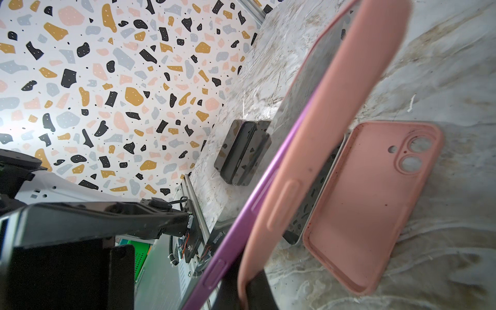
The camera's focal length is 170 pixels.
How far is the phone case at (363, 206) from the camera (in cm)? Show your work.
True span ≈ 15.4 cm
Opposite edges: (332, 274), (404, 122)
Span in the image = √((404 - 332)² + (274 - 122)²) = 168 px
Distance from the camera = focal length × true span / span in the image = 170 × 15.4 / 168 = 15.6 cm
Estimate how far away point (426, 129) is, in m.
0.15
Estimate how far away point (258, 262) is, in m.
0.06
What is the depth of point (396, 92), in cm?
18.9
